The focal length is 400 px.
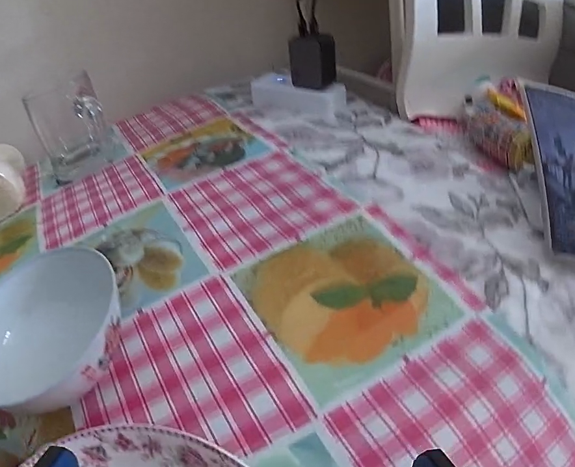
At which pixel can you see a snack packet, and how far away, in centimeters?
(495, 128), 37.9 centimeters

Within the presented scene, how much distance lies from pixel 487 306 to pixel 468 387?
0.066m

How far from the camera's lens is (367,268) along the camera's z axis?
268 mm

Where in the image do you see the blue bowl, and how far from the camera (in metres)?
(38, 330), 0.216 metres

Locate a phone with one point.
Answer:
(572, 175)

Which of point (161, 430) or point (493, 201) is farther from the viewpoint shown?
point (493, 201)

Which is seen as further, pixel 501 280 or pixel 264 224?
pixel 264 224

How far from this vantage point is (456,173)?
361 mm

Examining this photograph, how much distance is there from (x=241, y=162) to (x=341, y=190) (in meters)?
0.106

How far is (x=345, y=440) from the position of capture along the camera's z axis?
0.589 feet

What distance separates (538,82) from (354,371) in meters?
0.638

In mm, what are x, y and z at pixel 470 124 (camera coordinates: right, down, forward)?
(206, -133, 411)

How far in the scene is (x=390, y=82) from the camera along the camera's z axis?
1.756ft

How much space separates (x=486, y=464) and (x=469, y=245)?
16.5cm

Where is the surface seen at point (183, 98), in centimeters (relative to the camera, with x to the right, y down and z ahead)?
(-14.5, -20.5, 55.4)

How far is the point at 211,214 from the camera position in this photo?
32.6 centimetres

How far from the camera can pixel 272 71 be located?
2.151ft

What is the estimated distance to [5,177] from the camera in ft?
1.167

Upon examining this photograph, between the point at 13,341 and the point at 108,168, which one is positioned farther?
the point at 108,168

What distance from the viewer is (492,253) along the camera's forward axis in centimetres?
27.5
